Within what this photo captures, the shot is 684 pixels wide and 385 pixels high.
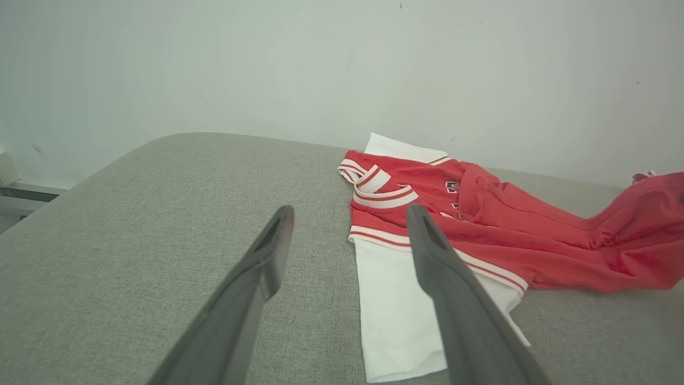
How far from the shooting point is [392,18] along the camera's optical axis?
0.545m

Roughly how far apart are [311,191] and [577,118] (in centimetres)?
68.0

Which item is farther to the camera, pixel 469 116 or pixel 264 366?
pixel 469 116

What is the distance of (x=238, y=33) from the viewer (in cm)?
56.5

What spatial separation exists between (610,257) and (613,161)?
587mm

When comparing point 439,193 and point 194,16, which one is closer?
point 439,193

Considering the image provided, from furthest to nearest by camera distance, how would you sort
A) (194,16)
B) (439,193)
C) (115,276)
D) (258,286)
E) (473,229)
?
(194,16) → (439,193) → (473,229) → (115,276) → (258,286)

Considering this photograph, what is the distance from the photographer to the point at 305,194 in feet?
1.072

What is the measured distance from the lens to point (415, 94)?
0.610m

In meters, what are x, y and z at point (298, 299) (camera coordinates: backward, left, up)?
(-0.210, 0.034, -0.084)

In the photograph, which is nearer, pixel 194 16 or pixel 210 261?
pixel 210 261

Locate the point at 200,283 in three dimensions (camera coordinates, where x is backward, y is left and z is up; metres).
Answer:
(-0.213, 0.113, -0.073)

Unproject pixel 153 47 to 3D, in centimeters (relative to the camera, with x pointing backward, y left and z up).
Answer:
(-57.8, 39.7, 30.6)

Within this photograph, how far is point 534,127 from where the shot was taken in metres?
0.633

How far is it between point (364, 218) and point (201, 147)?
12.08 inches

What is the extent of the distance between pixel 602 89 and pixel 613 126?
0.351ft

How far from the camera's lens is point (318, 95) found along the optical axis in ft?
2.017

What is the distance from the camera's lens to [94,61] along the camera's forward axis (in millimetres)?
590

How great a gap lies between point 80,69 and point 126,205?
55.1 cm

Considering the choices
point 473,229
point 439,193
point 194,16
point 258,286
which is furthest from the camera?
point 194,16

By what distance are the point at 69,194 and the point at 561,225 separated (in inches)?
22.41

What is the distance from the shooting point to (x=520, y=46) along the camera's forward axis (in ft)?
1.836

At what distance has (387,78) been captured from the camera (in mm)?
595
